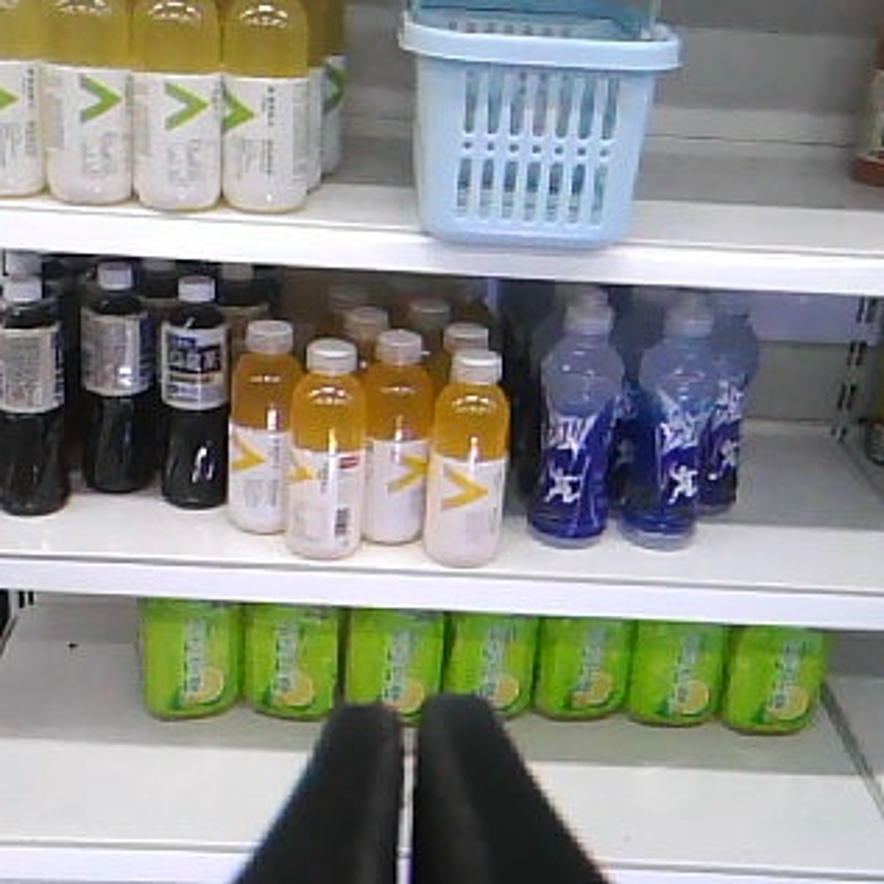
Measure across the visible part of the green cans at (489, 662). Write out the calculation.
True size ≈ 8.8 cm
Edge pixels: (447, 657), (533, 668)
Size in the image = sqrt((533 - 447)^2 + (668 - 657)^2) = 87 px
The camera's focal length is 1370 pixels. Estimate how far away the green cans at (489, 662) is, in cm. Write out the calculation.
Depth = focal length * true size / size in the image = 1370 * 8.8 / 87 = 138.6 cm
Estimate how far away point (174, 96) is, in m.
1.003
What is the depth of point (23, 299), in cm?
116.3
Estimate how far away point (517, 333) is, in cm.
130.2
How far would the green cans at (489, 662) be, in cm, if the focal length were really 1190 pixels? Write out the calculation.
Depth = focal length * true size / size in the image = 1190 * 8.8 / 87 = 120.4 cm
